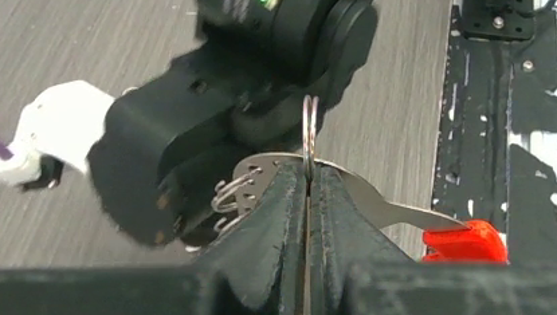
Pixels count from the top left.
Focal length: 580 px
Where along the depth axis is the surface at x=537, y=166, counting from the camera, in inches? About 19 in.
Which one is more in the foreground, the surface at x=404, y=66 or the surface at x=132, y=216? The surface at x=132, y=216.
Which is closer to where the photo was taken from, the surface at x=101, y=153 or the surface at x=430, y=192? The surface at x=101, y=153.
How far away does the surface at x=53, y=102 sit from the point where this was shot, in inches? About 13 in.
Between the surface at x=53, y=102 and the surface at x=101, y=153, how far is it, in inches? About 4 in.
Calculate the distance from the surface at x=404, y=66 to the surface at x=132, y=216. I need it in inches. About 15 in.
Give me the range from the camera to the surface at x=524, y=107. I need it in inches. About 20 in.
